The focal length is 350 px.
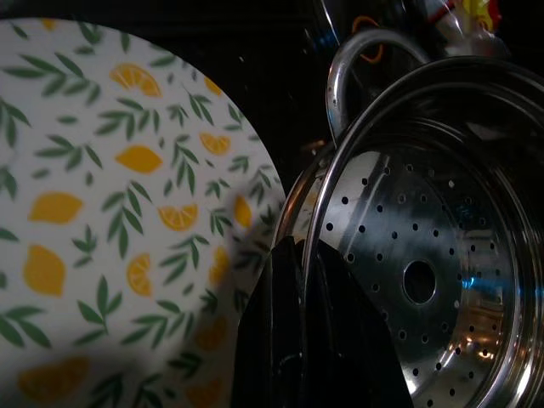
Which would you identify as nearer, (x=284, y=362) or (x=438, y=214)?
(x=284, y=362)

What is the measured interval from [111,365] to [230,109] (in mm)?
140

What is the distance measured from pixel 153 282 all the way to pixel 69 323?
34mm

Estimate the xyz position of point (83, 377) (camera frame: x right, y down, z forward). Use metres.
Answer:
(-0.068, 0.065, 0.122)

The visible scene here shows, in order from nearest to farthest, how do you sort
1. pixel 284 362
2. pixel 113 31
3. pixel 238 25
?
pixel 284 362, pixel 113 31, pixel 238 25

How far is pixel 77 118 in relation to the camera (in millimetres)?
140

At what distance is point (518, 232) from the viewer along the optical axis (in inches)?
7.93

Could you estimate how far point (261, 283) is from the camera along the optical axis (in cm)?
8.1

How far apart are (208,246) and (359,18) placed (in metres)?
0.31

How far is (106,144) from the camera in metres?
0.15

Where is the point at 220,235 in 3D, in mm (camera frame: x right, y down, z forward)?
(-27, 19, 178)

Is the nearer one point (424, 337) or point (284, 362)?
point (284, 362)

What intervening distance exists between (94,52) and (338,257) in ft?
0.46

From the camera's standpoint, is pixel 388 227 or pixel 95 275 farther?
pixel 388 227

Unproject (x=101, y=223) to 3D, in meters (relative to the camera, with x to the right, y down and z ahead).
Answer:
(-0.069, 0.010, 0.137)

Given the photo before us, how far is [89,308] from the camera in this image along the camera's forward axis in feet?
0.42

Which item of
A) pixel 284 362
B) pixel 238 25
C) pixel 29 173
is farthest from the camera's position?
pixel 238 25

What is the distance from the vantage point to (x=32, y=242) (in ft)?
0.39

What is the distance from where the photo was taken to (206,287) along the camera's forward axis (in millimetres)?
166

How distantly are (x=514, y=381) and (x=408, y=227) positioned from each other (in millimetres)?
107

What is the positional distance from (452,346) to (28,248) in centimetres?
21.8

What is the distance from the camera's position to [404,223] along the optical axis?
0.19 meters

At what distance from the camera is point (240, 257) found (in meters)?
0.18
